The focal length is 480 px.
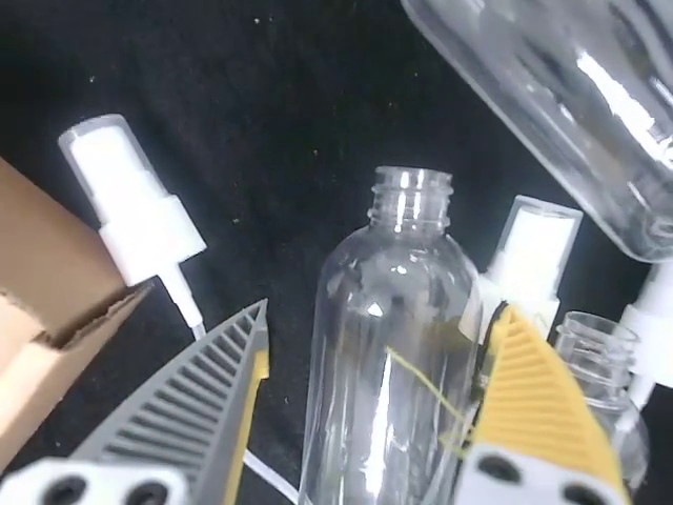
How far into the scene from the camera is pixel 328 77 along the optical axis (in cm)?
13.6

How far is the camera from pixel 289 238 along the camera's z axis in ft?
0.480

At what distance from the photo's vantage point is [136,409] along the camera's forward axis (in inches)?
3.47

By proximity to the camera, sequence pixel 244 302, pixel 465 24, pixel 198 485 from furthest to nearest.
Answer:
pixel 244 302, pixel 465 24, pixel 198 485

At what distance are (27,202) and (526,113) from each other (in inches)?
5.42

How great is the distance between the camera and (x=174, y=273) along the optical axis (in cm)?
13.7

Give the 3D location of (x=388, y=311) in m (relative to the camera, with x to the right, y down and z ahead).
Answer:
(0.015, 0.015, 0.110)

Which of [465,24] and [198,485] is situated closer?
[198,485]

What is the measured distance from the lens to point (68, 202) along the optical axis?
14.7 cm

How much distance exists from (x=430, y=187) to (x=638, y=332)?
0.072 m

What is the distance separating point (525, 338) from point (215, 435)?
72 millimetres

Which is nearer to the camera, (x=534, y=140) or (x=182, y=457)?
(x=182, y=457)

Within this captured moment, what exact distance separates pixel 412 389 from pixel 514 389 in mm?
26

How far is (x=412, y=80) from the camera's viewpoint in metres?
0.135

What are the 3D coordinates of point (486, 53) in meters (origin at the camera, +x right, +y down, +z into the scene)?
(0.039, -0.046, 0.114)

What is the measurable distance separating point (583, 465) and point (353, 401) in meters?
0.049

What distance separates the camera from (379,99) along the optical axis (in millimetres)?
137

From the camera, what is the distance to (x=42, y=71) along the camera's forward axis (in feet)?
0.457

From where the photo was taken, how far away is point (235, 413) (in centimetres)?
9.8

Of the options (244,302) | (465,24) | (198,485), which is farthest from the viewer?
(244,302)

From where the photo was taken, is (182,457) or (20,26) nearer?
(182,457)

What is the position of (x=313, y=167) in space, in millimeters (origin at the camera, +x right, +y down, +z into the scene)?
(-3, -23, 141)
